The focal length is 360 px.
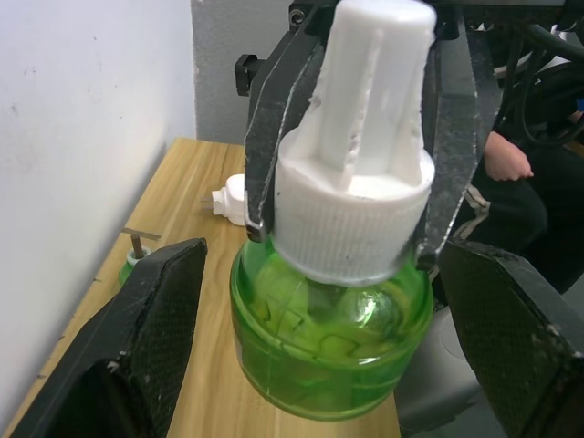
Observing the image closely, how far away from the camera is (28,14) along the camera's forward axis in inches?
10.46

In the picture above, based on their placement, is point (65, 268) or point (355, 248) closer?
point (355, 248)

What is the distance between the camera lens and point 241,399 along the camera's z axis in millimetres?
289

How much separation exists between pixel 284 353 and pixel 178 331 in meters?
0.024

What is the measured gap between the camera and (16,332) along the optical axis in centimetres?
28.0

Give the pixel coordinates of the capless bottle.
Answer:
[135, 259]

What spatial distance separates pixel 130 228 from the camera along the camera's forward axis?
411 millimetres

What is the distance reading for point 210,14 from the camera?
0.649m

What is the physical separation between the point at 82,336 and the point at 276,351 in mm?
41

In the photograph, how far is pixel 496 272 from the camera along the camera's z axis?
7.4 centimetres

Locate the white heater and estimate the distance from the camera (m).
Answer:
[228, 199], 0.393 m

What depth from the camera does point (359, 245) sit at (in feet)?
0.208

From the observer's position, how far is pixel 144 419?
0.204ft

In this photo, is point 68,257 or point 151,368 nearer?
point 151,368

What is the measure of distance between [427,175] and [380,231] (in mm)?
15

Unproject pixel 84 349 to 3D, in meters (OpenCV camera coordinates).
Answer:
(-0.035, 0.022, 0.060)

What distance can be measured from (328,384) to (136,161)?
47.3 cm

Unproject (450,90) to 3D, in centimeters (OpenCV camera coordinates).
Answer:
(3.3, -2.6, 7.4)

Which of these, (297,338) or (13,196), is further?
(13,196)
